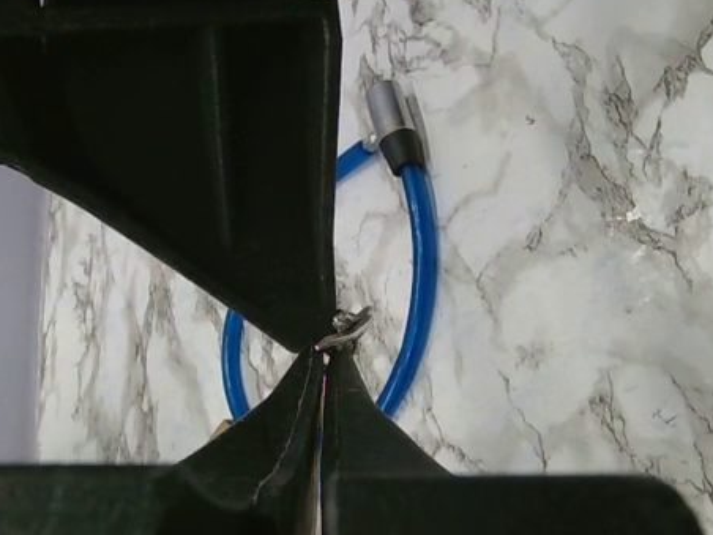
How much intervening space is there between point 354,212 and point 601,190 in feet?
0.54

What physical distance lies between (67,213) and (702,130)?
67.4 centimetres

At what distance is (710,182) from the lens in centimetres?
27.7

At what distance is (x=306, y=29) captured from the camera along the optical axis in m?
0.12

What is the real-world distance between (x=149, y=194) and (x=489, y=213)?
25.4 centimetres

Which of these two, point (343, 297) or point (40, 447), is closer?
point (343, 297)

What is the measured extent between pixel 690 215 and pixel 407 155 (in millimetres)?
161

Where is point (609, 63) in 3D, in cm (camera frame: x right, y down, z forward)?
(13.1, -10.5, 32.2)

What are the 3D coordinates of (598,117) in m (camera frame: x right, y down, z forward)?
(0.124, -0.077, 0.319)

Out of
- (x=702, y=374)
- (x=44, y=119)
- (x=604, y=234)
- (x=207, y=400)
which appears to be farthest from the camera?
(x=207, y=400)

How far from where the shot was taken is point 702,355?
262 mm

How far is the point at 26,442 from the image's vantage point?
0.67 m

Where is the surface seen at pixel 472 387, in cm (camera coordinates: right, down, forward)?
(6.2, 6.4, 33.0)

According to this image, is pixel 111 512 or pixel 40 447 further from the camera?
pixel 40 447

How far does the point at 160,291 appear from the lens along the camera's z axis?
558 mm

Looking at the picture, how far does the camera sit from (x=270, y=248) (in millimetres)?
138

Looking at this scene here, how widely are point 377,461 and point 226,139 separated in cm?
7.3

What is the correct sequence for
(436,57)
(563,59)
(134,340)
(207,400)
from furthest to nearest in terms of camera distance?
(134,340)
(207,400)
(436,57)
(563,59)

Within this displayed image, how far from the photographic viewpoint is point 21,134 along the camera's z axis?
0.10 meters

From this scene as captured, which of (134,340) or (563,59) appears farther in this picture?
(134,340)

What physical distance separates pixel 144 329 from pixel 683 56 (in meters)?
0.46

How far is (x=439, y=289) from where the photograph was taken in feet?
1.18

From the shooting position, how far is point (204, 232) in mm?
130
